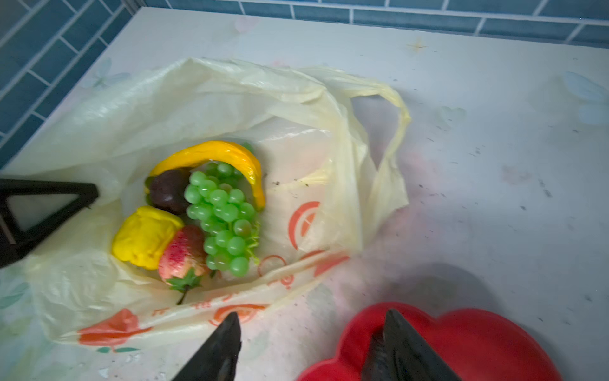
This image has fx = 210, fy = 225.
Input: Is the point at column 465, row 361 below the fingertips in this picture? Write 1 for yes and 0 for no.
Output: 1.
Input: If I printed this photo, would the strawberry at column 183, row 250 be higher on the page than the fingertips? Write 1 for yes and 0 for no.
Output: 1.
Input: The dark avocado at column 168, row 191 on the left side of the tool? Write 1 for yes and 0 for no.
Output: 1
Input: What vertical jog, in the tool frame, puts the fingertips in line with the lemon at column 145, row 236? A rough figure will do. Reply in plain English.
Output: In the tool frame, the vertical correction needed to align with the lemon at column 145, row 236 is 6 centimetres down.
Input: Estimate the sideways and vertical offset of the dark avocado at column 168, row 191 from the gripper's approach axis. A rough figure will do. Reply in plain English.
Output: It's 18 centimetres to the left and 3 centimetres down.
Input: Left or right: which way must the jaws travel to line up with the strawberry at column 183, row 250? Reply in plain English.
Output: Left!
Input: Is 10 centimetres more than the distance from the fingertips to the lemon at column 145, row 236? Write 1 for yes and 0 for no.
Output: 0
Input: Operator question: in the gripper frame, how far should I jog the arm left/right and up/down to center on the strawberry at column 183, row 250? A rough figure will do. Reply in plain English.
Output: The in-plane displacement from the gripper axis to the strawberry at column 183, row 250 amounts to 14 centimetres to the left and 6 centimetres down.
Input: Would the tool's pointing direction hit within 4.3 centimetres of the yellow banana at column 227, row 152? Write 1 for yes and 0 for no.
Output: 0
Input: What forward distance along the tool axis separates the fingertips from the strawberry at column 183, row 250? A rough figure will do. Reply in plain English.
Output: Approximately 12 centimetres.
